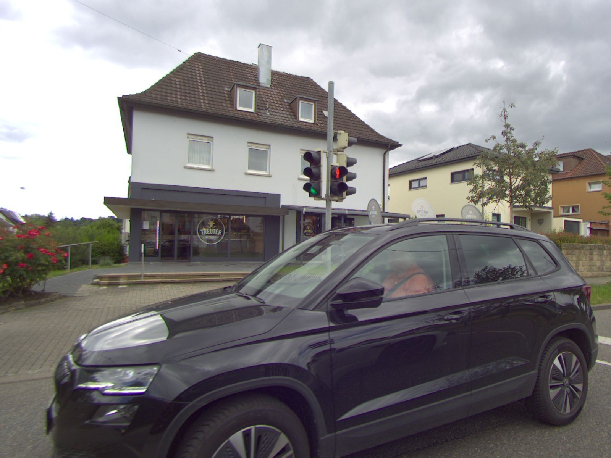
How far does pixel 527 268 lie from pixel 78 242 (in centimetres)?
1532

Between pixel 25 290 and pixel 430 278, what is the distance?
959 centimetres

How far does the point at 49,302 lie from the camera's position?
27.8 ft

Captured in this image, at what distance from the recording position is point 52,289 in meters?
9.52

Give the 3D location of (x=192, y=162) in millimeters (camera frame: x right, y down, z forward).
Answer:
(-4962, -2814, 17071)

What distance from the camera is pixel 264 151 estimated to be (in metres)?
19.3

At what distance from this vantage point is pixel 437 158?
86.9ft

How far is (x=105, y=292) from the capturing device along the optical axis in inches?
384

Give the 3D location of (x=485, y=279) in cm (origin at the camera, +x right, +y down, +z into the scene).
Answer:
(134, 36, 270)

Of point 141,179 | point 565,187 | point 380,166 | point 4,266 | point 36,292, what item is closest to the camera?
point 4,266

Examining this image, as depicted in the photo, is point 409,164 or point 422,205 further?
point 409,164

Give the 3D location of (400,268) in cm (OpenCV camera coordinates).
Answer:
(76, 30, 295)

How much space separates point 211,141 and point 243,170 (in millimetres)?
1865

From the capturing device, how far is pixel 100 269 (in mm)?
11924

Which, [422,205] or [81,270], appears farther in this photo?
[422,205]

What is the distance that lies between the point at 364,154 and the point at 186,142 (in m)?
9.05

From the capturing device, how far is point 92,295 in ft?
30.4

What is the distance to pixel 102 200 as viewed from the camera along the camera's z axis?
14888 mm

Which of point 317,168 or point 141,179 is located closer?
point 317,168

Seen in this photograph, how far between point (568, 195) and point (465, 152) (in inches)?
570

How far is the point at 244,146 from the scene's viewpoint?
58.5ft

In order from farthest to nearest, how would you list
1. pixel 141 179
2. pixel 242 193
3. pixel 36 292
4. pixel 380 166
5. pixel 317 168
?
pixel 380 166 > pixel 242 193 > pixel 141 179 > pixel 36 292 > pixel 317 168

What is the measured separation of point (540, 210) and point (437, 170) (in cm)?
771
